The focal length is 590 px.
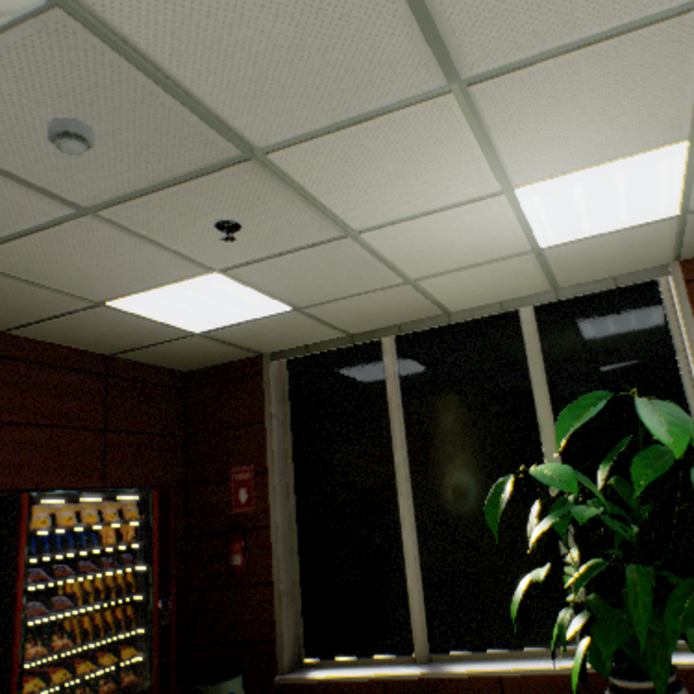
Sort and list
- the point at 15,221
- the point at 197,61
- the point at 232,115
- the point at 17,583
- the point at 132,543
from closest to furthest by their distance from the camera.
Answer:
the point at 197,61, the point at 232,115, the point at 15,221, the point at 17,583, the point at 132,543

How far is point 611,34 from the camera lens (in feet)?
7.04

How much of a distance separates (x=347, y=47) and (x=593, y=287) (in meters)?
3.46

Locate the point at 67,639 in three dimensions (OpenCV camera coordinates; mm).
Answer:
(-1740, 1861, 4144)

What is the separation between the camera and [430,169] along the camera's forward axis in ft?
9.85

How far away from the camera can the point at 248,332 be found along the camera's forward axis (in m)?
5.48

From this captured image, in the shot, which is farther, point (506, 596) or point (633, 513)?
point (506, 596)

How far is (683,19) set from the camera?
2.06 m

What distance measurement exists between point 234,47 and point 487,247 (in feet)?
7.64

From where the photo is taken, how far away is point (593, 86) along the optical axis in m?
2.41

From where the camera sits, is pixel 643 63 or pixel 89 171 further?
pixel 89 171

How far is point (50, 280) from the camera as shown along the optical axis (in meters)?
4.07

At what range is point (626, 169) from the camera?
122 inches

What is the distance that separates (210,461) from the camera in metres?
6.32

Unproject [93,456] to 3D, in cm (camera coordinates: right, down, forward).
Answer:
(-212, 93, 549)

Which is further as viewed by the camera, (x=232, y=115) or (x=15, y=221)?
(x=15, y=221)

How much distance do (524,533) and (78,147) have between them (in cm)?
423

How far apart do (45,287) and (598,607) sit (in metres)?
4.15

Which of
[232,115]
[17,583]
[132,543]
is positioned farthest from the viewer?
[132,543]

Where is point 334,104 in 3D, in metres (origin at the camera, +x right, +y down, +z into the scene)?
(-0.04, -1.02, 2.49)

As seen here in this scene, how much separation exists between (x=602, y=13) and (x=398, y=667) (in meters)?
5.01

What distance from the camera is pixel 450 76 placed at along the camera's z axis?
7.74 ft

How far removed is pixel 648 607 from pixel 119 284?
393cm
